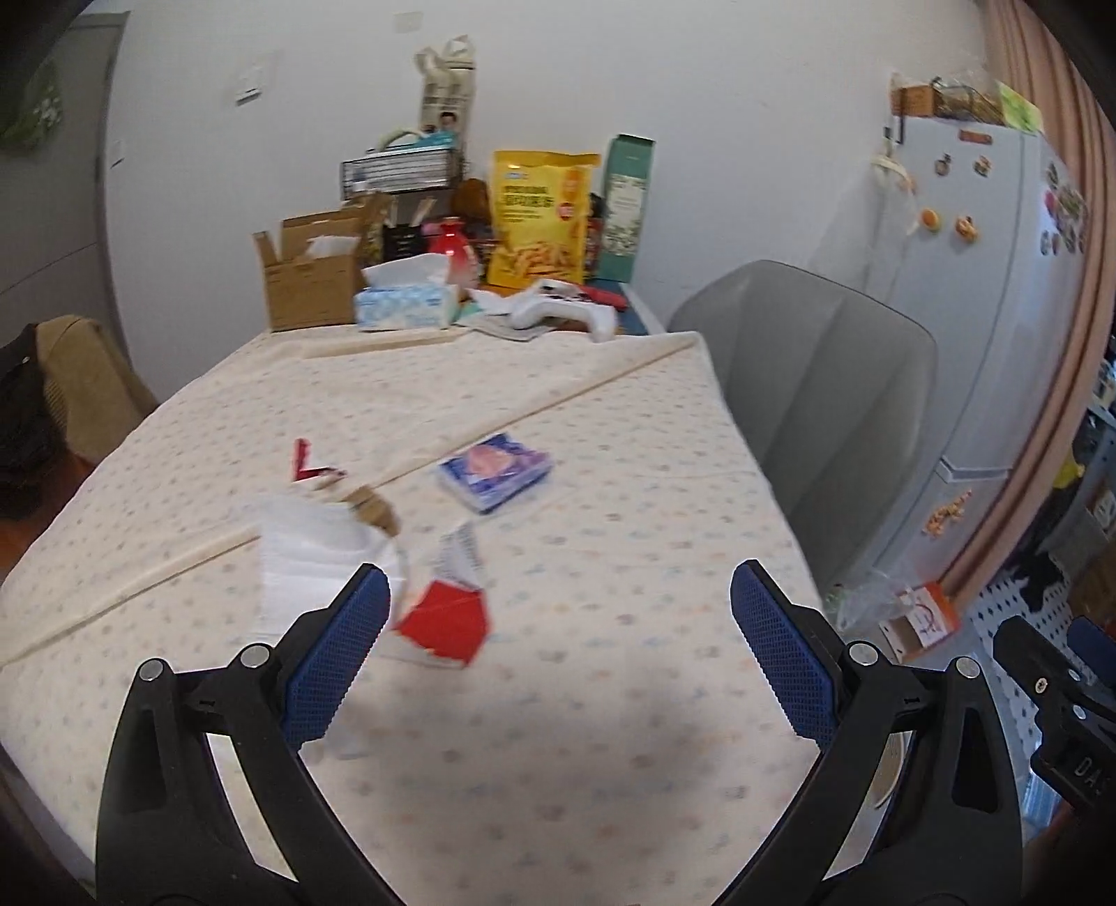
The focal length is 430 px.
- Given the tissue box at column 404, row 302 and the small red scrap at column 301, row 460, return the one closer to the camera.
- the small red scrap
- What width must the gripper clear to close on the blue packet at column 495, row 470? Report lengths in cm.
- 6.9 cm
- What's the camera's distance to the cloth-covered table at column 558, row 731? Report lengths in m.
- 0.175 m
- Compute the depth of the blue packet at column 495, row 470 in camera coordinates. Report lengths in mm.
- 307 mm
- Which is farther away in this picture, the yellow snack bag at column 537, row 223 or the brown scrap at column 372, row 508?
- the yellow snack bag
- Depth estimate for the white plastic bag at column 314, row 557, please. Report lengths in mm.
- 221 mm
